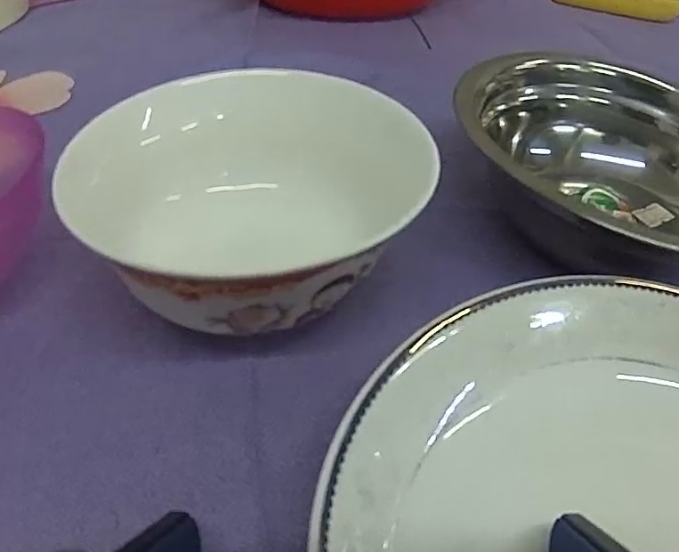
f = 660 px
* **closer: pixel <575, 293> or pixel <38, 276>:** Pixel <575, 293>.
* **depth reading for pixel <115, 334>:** 202 millimetres.
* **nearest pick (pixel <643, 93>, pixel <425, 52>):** Pixel <643, 93>.
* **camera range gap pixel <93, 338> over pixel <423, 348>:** 38 millimetres.
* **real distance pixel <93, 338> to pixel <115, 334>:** 7 millimetres.
